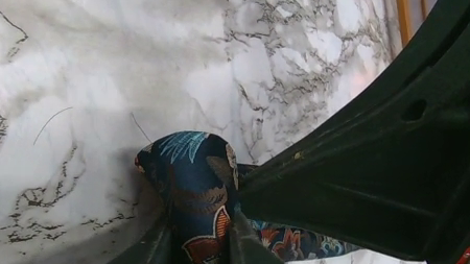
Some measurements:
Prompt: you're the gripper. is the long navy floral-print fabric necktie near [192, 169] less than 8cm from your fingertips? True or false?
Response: True

